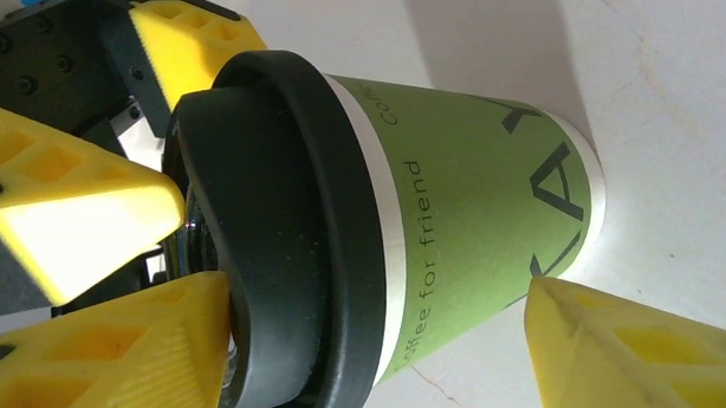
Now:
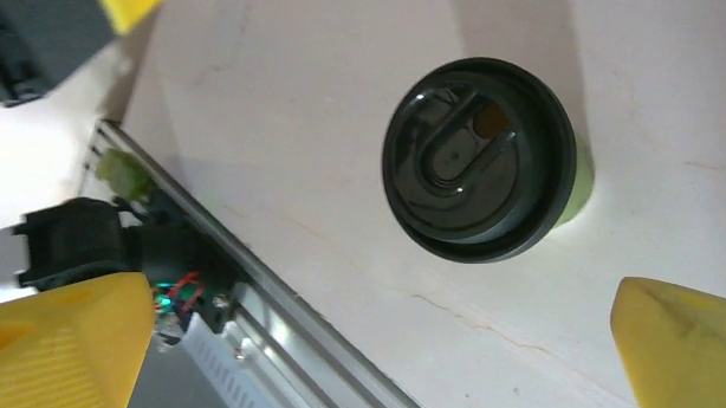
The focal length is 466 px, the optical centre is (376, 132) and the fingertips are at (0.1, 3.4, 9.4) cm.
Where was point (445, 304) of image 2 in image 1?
[437, 381]
